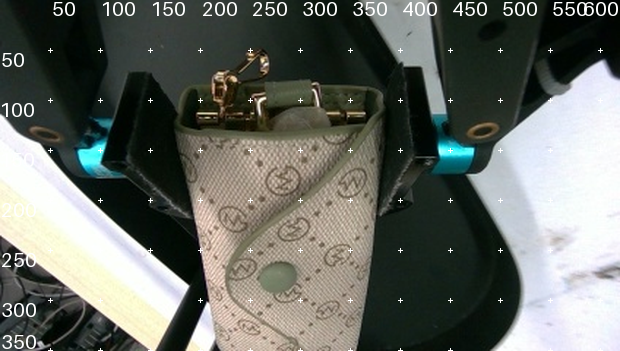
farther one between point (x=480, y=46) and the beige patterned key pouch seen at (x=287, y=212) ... the beige patterned key pouch seen at (x=287, y=212)
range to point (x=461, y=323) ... 8.4 inches
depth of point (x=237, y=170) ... 3.2 inches
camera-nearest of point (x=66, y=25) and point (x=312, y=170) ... point (x=66, y=25)
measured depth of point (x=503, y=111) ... 2.5 inches
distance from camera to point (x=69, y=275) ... 9.9 inches
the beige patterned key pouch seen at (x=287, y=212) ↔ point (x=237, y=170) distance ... 0.7 inches
